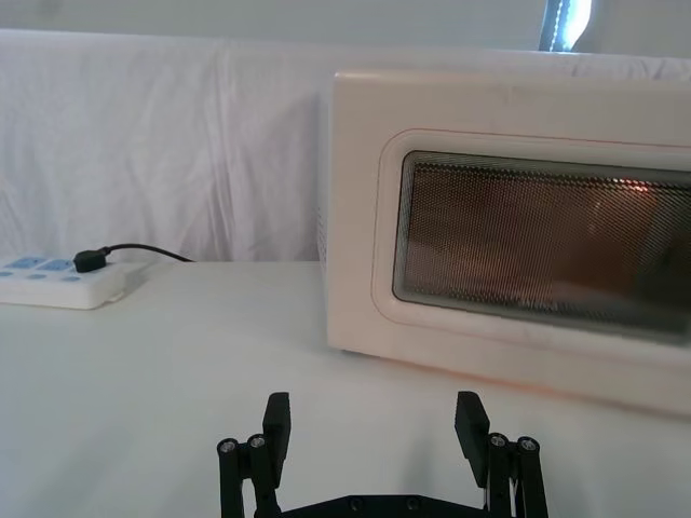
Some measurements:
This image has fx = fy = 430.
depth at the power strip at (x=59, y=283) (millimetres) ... 477
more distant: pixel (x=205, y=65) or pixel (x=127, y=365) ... pixel (x=205, y=65)
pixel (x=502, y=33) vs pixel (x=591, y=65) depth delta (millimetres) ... 192
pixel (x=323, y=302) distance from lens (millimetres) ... 511
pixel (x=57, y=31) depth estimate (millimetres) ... 567
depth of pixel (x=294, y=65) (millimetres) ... 601
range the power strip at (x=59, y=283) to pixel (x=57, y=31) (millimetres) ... 349
